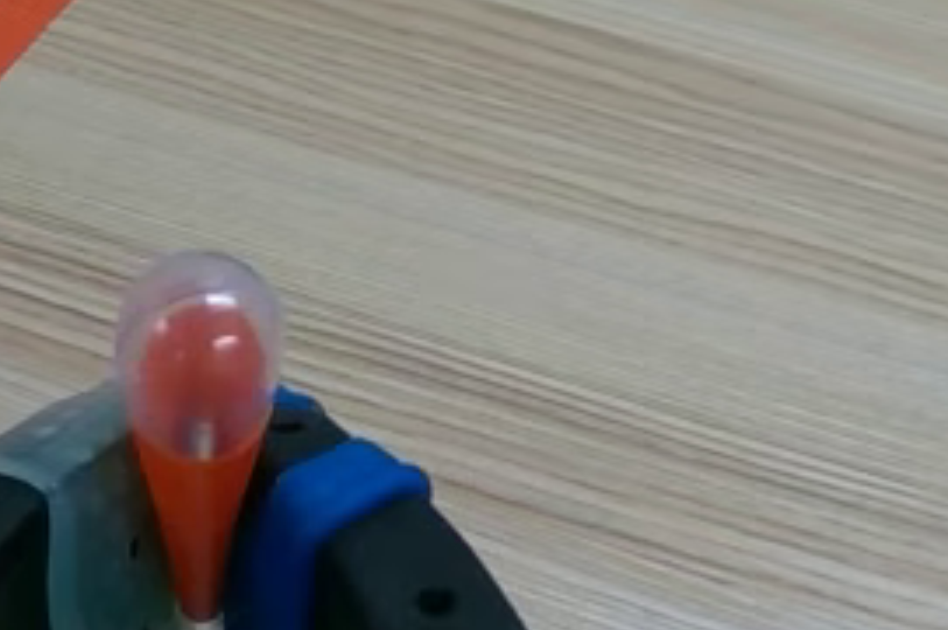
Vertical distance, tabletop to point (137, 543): 0.119 m.
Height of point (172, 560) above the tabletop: 0.116 m.
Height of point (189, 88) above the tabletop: 0.000 m.
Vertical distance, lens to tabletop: 0.216 m.
